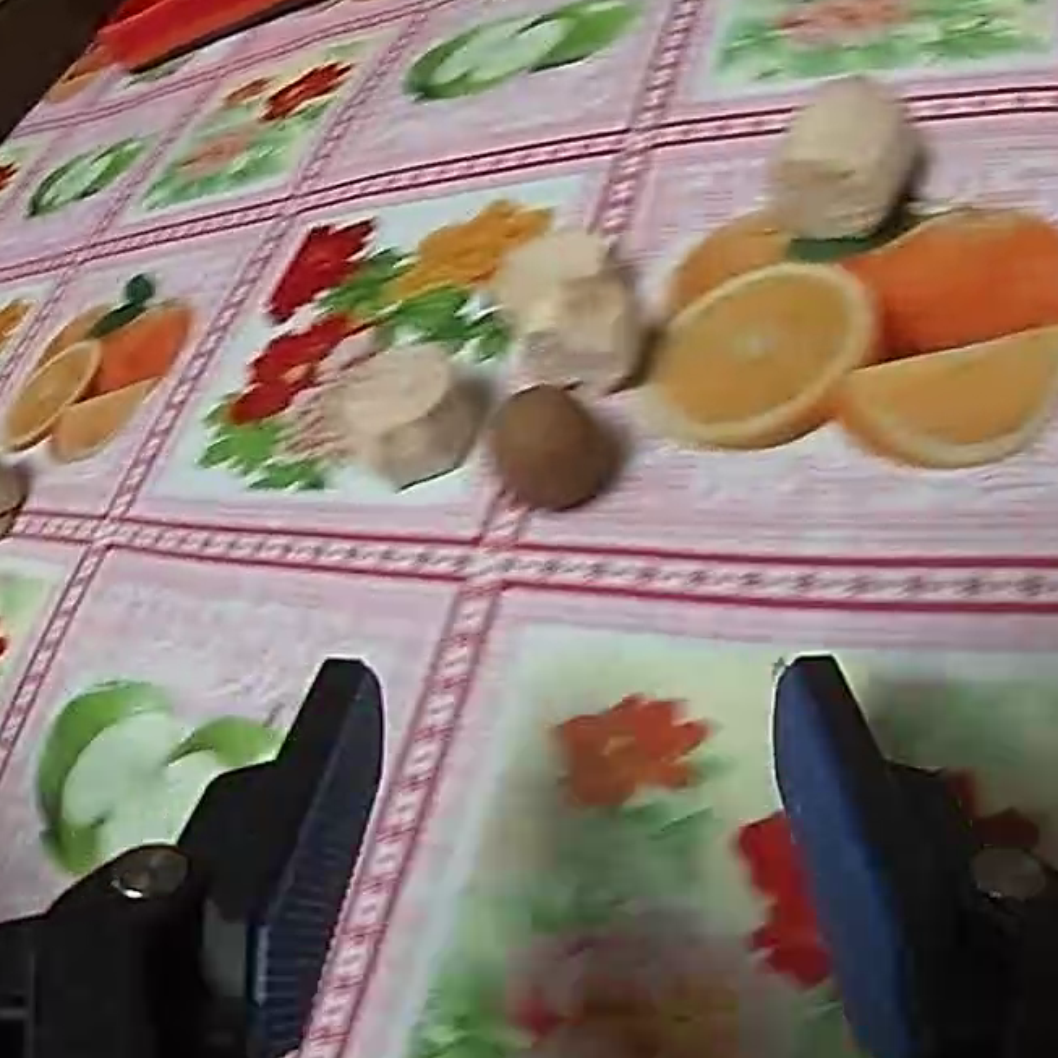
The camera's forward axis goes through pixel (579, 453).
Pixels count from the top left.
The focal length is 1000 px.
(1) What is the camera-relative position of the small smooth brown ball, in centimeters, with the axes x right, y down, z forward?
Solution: (-0.3, 0.3, 17.3)
